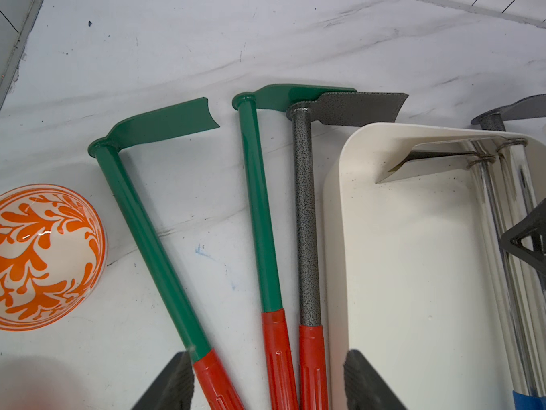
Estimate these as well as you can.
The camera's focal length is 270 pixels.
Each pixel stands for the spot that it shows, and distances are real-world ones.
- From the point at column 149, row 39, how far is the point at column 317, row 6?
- approximately 25 cm
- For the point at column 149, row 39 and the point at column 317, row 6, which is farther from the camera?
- the point at column 317, row 6
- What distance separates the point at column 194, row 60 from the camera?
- approximately 35 cm
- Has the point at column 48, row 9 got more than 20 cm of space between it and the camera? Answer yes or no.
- yes
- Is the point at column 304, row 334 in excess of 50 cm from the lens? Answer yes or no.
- no
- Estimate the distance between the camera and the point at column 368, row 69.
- approximately 39 cm
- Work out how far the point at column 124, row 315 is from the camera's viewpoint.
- approximately 26 cm
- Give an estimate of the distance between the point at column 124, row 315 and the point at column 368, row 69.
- approximately 42 cm
